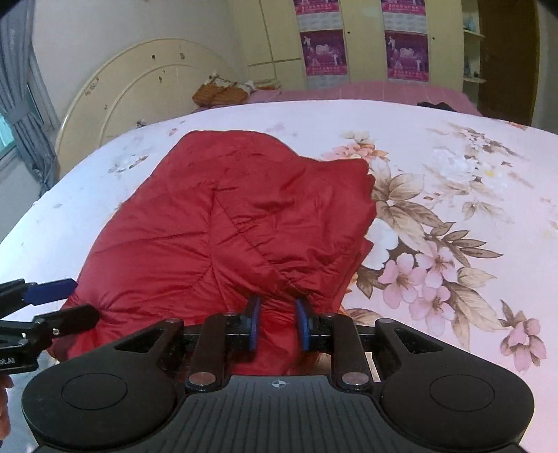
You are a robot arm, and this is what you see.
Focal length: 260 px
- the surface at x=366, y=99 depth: 1.34 m
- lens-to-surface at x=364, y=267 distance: 0.22 m
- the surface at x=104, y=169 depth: 0.52 m
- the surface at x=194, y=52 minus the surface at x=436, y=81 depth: -0.28 m
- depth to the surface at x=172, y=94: 1.39 m
